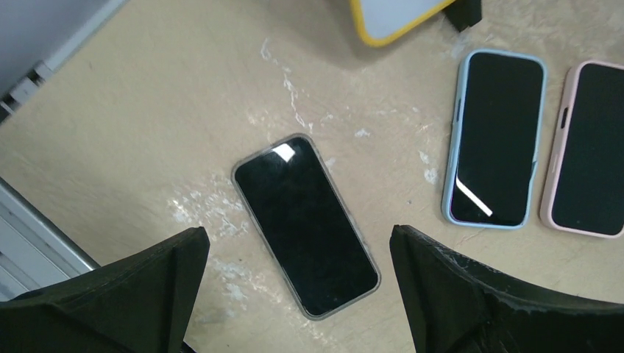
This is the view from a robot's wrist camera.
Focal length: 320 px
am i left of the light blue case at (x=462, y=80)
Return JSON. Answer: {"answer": true}
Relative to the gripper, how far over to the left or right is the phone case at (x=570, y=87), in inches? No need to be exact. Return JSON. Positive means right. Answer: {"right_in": 9}
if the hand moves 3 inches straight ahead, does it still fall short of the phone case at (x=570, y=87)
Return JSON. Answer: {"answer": true}
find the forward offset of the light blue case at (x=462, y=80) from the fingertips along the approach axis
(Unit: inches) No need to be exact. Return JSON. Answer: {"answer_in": 6}
